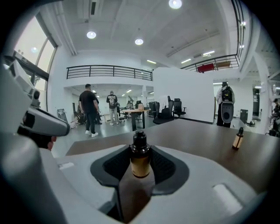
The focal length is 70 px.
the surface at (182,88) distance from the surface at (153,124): 2.48 m
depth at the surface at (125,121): 3.78 m
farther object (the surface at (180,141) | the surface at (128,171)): The surface at (180,141)
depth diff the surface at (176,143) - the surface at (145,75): -4.82 m
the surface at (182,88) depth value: 3.08 m
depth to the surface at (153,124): 2.98 m
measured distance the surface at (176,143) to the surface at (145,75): 5.84 m
